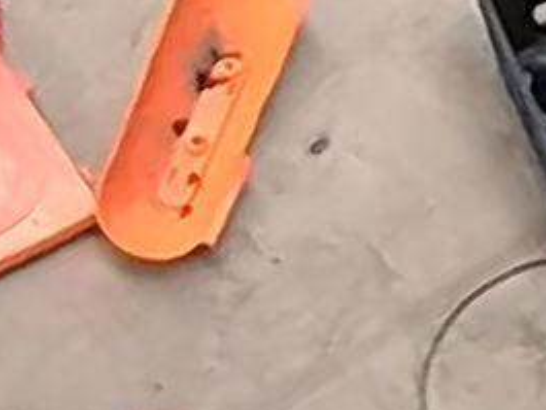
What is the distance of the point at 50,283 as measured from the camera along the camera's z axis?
106.8 cm

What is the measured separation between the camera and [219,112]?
114.1 centimetres

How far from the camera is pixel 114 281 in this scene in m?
1.068

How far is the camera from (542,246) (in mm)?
1076

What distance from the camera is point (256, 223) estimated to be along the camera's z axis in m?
1.089

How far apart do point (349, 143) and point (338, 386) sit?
0.222m

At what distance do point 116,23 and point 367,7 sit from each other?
23.0 cm

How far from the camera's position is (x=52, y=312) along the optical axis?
1.059m

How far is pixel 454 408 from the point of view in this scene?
1.014 m

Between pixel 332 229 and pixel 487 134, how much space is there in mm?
165

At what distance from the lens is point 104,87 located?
114.4cm

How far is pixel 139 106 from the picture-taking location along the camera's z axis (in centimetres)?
112.8

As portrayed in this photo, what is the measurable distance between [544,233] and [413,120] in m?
0.152

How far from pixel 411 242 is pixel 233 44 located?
243 millimetres

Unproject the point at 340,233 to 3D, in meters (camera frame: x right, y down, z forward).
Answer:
(0.056, 0.024, 1.084)

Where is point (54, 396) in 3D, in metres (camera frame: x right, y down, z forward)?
(-0.170, 0.149, 1.025)

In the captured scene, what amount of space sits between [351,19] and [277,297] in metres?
0.289

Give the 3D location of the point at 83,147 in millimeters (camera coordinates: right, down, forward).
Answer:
(-158, -48, 1098)
